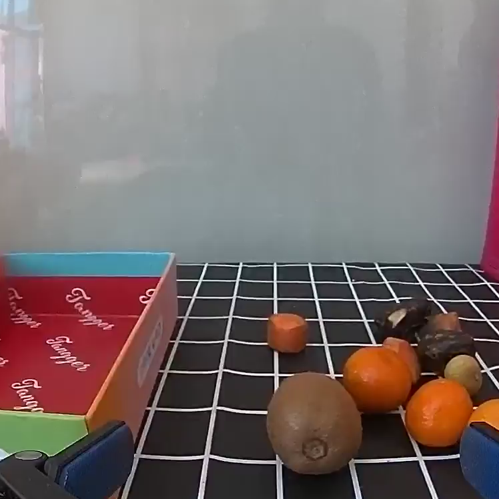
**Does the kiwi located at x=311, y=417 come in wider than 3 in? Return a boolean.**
False

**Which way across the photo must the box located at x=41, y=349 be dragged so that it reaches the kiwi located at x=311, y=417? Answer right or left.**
Right.

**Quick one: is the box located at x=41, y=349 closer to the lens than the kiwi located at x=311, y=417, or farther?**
Farther.

